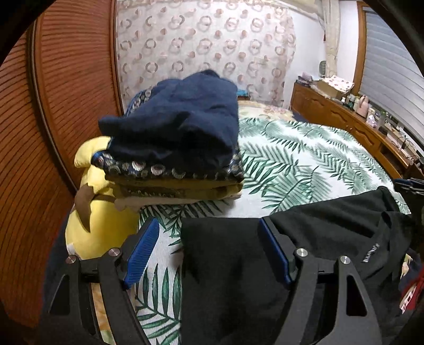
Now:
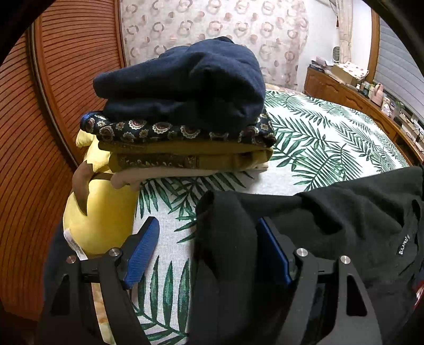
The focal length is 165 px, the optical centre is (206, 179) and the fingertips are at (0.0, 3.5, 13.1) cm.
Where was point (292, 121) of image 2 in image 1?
[268, 150]
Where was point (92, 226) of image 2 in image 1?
[95, 241]
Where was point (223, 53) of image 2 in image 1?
[205, 102]
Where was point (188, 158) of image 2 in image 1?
[177, 191]
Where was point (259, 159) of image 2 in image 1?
[232, 190]
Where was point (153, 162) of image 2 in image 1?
[150, 193]
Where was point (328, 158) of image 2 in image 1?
[297, 182]
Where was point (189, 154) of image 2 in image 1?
[178, 188]
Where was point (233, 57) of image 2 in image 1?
[213, 106]
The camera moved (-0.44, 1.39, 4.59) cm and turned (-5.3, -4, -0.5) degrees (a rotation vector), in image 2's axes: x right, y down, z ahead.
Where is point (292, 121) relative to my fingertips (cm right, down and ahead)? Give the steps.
Same point in image 1: (268, 150)
Lens distortion: too large to triangulate
Estimated depth ≈ 23.2 cm
Right of the camera ≈ 14.1 cm
Down from the camera ≈ -9.4 cm
From the fingertips = (right, down, depth) − fingertips = (14.1, -9.4, 23.2) − (0.0, 3.5, 13.1) = (14.1, -12.9, 10.1) cm
Is that point where the fingertips would close? no
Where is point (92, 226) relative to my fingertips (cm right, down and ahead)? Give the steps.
Same point in image 1: (95, 241)
Lens distortion: too large to triangulate
Estimated depth ≈ 20.5 cm
Right of the camera ≈ -18.0 cm
Down from the camera ≈ 7.5 cm
From the fingertips = (right, down, depth) − fingertips = (-18.0, 7.5, 20.5) − (0.0, 3.5, 13.1) = (-18.0, 4.0, 7.4) cm
Is that point where the fingertips would close? no
